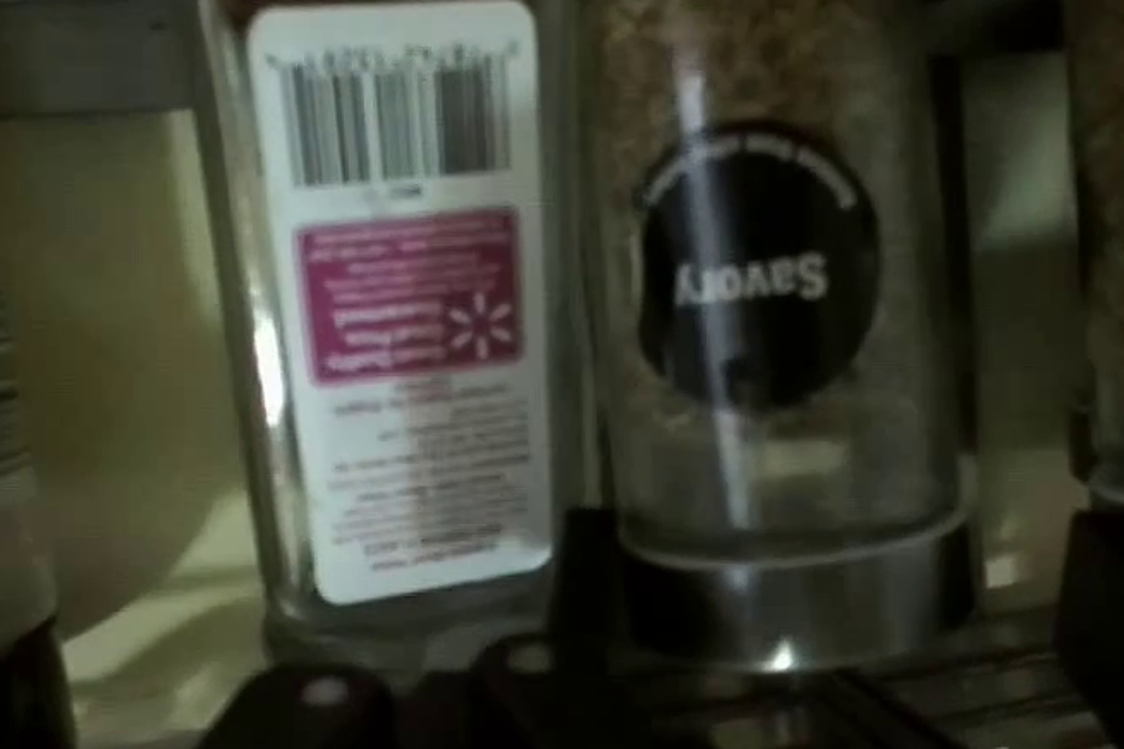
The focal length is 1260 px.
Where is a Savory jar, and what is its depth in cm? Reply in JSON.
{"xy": [786, 341], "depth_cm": 13.9}
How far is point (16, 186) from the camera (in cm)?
18.2
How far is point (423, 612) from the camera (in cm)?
15.5
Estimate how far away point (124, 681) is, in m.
0.200
